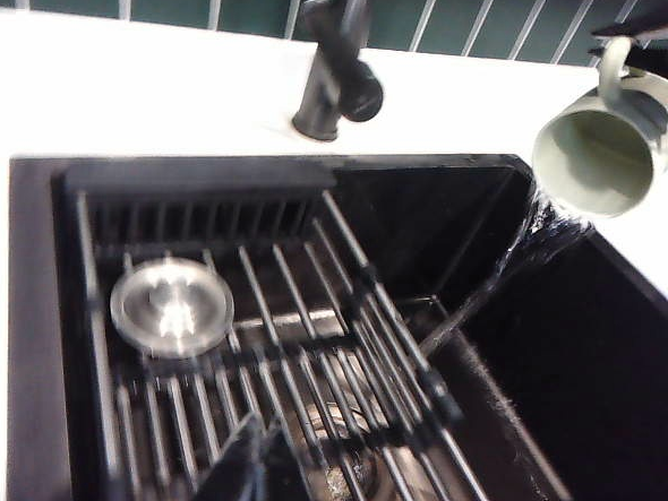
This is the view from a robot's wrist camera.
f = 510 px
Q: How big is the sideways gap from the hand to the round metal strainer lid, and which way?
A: Left by 3.8 inches.
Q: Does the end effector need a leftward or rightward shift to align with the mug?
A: Right.
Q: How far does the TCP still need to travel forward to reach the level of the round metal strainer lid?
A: Approx. 9.0 inches.
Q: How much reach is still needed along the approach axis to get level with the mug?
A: Approx. 12.6 inches.
